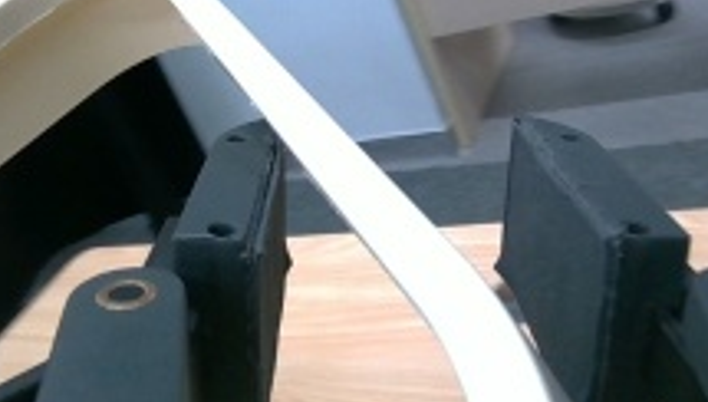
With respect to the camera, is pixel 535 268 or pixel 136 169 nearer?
pixel 535 268

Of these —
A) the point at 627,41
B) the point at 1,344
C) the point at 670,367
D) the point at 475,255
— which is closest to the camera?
the point at 670,367

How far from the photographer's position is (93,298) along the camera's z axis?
0.225 ft

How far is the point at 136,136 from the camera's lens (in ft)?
5.61

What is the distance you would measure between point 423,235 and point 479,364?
17mm

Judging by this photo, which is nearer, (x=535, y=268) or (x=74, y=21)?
(x=535, y=268)

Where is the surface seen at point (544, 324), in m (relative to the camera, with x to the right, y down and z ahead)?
(0.024, 0.016, 0.094)

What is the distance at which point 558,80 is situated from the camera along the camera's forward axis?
1.87 m

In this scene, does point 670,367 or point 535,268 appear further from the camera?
point 535,268

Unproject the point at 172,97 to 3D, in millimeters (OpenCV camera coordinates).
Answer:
(-425, -245, 1653)

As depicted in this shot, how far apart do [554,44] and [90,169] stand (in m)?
1.32

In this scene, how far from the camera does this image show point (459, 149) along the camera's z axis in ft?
5.86

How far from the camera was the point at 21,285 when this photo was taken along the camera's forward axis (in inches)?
70.49

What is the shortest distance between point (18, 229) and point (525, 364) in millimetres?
1910

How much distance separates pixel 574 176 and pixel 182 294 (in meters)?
0.05

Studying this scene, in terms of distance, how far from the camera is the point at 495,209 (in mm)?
1562

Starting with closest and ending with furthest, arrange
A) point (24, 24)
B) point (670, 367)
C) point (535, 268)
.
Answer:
point (670, 367) → point (535, 268) → point (24, 24)

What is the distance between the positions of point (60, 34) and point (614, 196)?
0.14 m

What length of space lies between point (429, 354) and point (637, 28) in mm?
1684

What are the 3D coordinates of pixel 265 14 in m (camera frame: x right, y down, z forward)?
(-0.221, -0.463, 1.737)

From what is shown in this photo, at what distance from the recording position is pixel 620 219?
0.252ft

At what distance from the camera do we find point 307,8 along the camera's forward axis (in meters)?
1.68

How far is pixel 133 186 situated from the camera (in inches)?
69.24
